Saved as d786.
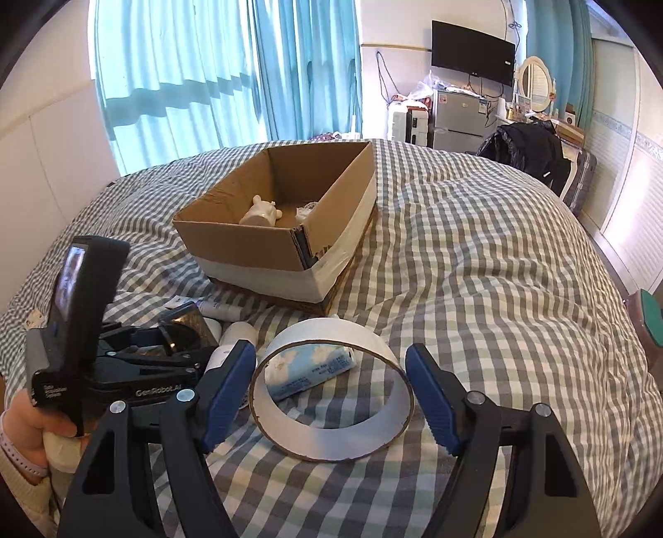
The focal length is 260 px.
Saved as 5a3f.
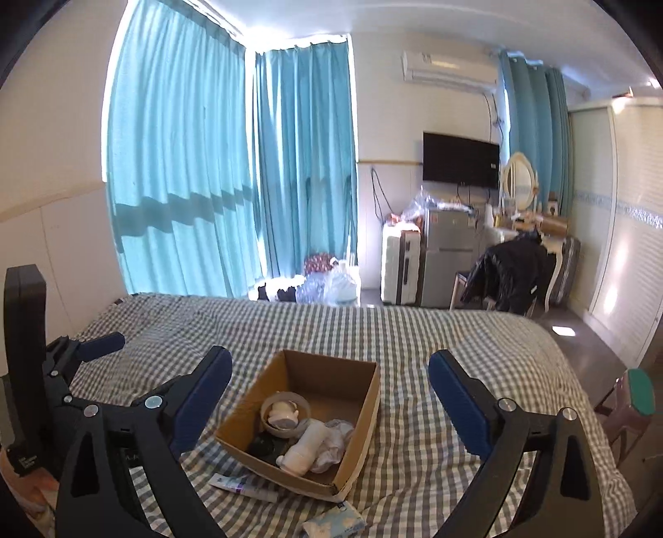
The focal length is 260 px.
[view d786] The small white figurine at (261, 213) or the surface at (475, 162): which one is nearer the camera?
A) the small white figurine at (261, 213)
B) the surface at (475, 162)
A) the small white figurine at (261, 213)
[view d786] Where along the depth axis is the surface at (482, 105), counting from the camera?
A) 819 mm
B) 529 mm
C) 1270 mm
C) 1270 mm
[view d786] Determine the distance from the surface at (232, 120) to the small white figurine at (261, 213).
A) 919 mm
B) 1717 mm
B) 1717 mm
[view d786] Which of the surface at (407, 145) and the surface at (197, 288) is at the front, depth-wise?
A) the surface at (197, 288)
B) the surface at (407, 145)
A) the surface at (197, 288)
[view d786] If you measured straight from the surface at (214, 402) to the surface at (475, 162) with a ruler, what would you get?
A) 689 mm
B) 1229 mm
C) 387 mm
A) 689 mm
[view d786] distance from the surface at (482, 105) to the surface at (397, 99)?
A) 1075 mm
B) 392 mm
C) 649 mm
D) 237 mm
C) 649 mm
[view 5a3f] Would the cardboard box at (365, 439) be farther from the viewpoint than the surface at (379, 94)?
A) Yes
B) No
B) No
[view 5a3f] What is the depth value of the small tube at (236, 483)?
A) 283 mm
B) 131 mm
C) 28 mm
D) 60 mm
A) 283 mm
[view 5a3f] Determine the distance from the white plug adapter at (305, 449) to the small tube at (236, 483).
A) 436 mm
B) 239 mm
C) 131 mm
C) 131 mm
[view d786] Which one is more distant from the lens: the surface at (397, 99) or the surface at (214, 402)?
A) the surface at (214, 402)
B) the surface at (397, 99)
B) the surface at (397, 99)
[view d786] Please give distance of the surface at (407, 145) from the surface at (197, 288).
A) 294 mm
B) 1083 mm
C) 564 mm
C) 564 mm
